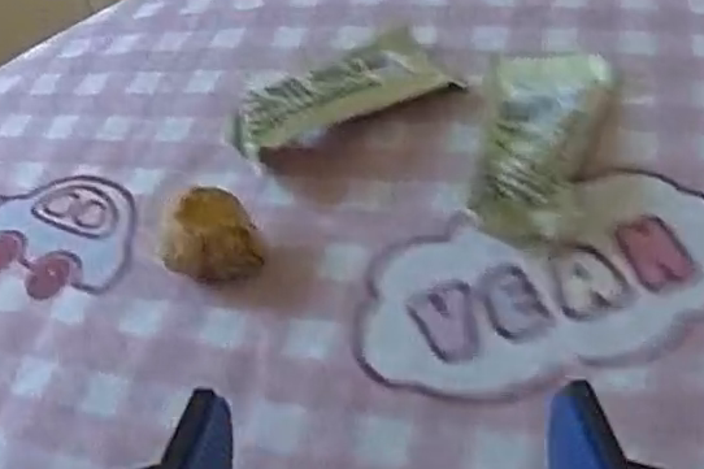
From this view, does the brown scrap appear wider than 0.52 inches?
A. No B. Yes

B. Yes

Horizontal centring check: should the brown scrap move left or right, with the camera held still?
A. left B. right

B. right

